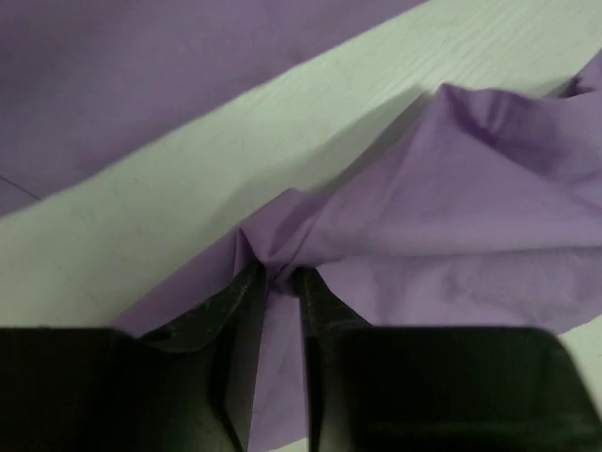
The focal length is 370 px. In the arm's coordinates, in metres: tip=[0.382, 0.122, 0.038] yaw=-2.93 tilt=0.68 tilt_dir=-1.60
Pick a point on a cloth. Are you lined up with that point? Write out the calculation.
Cloth: pixel (451, 207)
Where the gripper would land, going straight down: (274, 257)
Offset right in the image ≈ 0.070 m
Offset up in the image ≈ 0.025 m
Image right, in the arm's axes = (cos(yaw), sin(yaw)) = (cos(-2.93), sin(-2.93)) = (-0.978, -0.210)
Image up, in the arm's axes = (-sin(yaw), cos(yaw)) = (0.210, -0.978)
Move = offset right × image right + offset up × image up = 0.070 × (-0.978, -0.210) + 0.025 × (0.210, -0.978) = (-0.063, -0.039) m
Target = tip + move = (0.382, 0.122) + (-0.063, -0.039) = (0.319, 0.083) m
Length of the move = √((-0.063)² + (-0.039)²) = 0.074 m
Lined up (within 0.02 m)? 0.074 ≥ 0.02, so no
